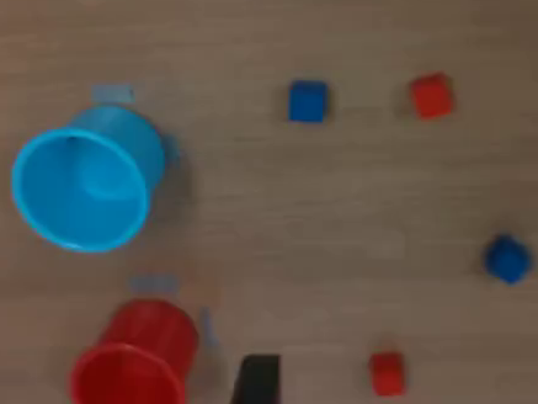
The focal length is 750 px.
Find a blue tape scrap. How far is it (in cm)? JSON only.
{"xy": [105, 91], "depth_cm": 59.7}
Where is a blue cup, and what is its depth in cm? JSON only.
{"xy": [86, 176], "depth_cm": 61.9}
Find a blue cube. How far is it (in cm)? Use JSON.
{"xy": [308, 94], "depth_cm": 55.6}
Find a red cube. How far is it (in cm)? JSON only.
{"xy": [431, 90], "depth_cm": 55.0}
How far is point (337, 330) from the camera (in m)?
0.660
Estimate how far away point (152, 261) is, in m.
0.649
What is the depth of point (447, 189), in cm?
60.5
